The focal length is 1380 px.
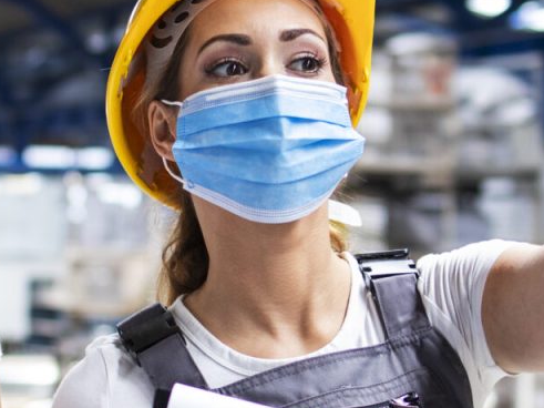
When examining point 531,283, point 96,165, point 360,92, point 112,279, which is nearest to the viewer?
point 531,283

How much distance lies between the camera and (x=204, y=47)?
160 centimetres

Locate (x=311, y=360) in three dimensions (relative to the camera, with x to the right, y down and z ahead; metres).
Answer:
(0.04, 0.17, 1.52)

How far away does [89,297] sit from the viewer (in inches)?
315

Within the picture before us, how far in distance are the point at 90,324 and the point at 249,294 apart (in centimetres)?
660

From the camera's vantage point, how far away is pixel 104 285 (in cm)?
804

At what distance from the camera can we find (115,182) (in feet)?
30.7

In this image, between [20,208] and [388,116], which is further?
[20,208]

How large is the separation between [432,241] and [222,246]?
5.56 metres

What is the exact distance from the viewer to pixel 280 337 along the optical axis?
1586 millimetres

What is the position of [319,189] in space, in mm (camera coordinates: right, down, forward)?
(53, -17, 1579)

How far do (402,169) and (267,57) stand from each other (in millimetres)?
5133

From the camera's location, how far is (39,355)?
7.49 m

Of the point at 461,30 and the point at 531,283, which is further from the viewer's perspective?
the point at 461,30

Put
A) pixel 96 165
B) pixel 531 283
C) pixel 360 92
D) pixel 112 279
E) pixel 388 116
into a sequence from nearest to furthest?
1. pixel 531 283
2. pixel 360 92
3. pixel 388 116
4. pixel 112 279
5. pixel 96 165

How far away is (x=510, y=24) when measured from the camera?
10104mm

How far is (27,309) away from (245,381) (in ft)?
22.7

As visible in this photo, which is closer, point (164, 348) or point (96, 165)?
point (164, 348)

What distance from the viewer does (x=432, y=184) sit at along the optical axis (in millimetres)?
6969

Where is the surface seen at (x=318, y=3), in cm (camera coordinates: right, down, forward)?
(6, -25, 171)

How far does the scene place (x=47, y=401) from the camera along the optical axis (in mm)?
5385

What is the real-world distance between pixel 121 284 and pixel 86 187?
128cm

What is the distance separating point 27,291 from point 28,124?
113 centimetres
